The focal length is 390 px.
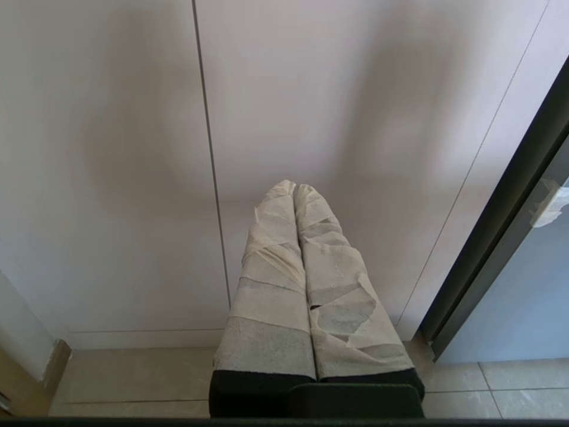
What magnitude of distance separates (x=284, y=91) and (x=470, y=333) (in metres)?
0.794

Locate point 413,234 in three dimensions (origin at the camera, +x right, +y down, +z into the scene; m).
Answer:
(0.271, 0.044, 0.849)

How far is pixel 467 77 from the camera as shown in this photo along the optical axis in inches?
23.64

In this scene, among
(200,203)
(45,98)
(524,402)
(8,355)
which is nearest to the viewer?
(45,98)

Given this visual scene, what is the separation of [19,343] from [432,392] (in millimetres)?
1058

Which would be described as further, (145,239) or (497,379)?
(497,379)

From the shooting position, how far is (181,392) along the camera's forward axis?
1.025 m

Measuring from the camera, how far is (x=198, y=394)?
3.356ft

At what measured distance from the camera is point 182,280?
0.886 m

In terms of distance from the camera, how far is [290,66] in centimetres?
55.6

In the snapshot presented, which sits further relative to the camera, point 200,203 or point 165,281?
point 165,281

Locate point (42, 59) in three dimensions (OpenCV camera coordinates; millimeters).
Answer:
(-330, -209, 510)

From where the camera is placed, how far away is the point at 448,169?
0.728 meters

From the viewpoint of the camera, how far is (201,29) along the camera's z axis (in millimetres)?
509

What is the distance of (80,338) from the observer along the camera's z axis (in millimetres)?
1028

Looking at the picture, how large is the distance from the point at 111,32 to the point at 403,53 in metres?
0.399

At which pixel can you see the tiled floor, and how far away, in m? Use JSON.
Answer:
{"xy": [532, 391], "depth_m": 1.125}

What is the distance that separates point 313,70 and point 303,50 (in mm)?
34
